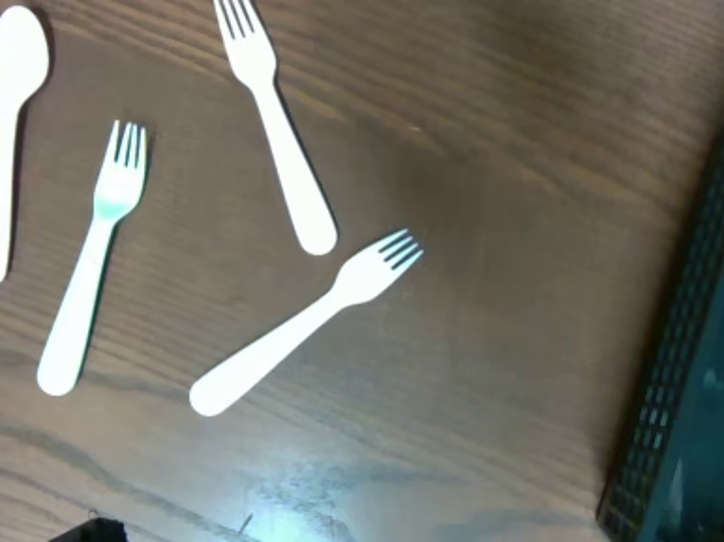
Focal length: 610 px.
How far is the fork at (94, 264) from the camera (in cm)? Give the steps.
True size ≈ 16.4 cm
Endpoints: (54, 394), (138, 125)
Size in the image = √((138 - 54)² + (394 - 125)²) = 282 px
Depth = focal length · true size / size in the image = 610 · 16.4 / 282 = 35.5 cm
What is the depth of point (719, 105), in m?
0.375
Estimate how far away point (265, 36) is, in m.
0.359
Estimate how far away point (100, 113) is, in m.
0.356
